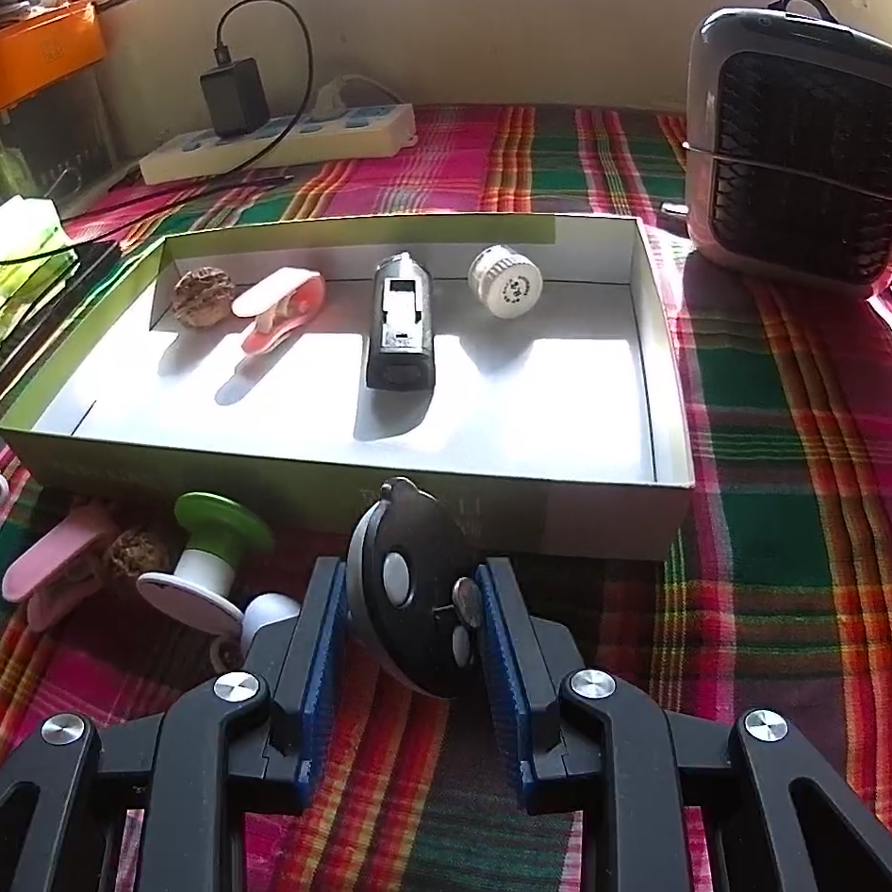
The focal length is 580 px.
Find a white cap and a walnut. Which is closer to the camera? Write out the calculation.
White cap: at (506, 279), depth ≈ 22.7 cm
Walnut: at (203, 296), depth ≈ 25.5 cm
Depths: 22.7 < 25.5
Closer: white cap
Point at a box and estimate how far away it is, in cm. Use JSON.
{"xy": [549, 437], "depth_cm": 19.5}
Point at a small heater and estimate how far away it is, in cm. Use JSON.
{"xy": [805, 117], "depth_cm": 17.6}
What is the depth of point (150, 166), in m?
0.474
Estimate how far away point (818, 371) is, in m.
0.199
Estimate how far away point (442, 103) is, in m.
0.504
